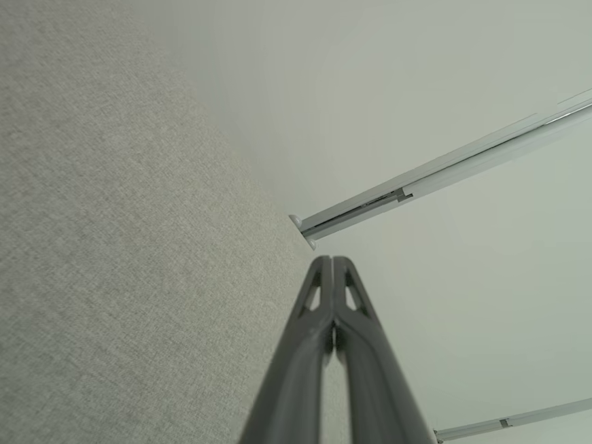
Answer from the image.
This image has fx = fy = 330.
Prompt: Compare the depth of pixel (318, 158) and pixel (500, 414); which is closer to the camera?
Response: Pixel (318, 158)

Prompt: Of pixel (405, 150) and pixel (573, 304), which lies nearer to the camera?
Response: Pixel (405, 150)

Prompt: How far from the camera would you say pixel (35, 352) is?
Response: 149 millimeters

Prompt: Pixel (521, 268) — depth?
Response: 785 millimeters

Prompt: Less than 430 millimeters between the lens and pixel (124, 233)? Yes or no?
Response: Yes

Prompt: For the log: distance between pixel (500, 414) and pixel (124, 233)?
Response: 1417 millimeters

